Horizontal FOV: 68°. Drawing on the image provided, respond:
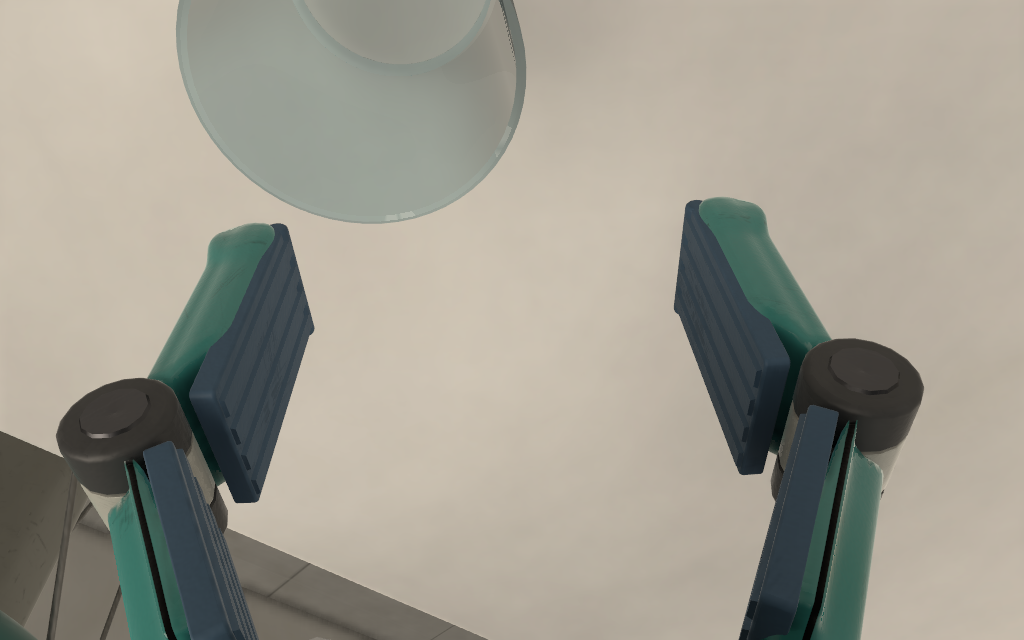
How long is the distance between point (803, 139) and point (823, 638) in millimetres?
240

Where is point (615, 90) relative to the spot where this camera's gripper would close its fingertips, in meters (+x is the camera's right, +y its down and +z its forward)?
(0.040, -0.076, 0.131)

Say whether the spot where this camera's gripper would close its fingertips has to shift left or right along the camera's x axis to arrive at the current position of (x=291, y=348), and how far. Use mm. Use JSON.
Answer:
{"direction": "left", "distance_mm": 36}

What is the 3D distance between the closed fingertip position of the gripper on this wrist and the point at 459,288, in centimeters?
18.4

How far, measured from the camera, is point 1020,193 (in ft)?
0.982

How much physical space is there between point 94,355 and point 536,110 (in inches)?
8.83

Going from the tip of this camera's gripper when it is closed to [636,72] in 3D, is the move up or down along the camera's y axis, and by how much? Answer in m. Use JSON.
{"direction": "up", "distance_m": 0.081}

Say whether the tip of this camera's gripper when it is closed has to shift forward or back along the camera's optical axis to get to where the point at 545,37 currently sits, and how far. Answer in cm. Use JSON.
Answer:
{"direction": "forward", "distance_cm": 11.8}

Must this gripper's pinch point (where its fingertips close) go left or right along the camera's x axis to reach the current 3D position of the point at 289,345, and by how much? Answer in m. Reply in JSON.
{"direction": "left", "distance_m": 0.035}

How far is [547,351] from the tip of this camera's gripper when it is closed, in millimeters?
209

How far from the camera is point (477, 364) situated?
0.347 metres

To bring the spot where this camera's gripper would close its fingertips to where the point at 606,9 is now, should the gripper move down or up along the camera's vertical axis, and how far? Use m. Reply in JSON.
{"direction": "up", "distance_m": 0.098}

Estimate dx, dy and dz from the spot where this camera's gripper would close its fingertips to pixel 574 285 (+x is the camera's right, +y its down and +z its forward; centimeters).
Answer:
(3.0, -1.0, 18.4)

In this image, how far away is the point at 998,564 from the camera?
0.466 m

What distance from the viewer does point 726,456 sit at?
0.394 meters

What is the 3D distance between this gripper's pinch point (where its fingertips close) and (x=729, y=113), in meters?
0.175

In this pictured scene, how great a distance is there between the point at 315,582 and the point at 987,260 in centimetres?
181.7

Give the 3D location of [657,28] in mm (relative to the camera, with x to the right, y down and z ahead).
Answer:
(49, -98, 254)

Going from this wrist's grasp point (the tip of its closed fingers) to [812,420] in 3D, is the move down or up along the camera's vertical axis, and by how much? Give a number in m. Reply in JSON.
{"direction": "down", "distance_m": 0.017}

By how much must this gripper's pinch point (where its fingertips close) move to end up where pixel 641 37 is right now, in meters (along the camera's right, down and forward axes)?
(0.048, -0.091, 0.120)
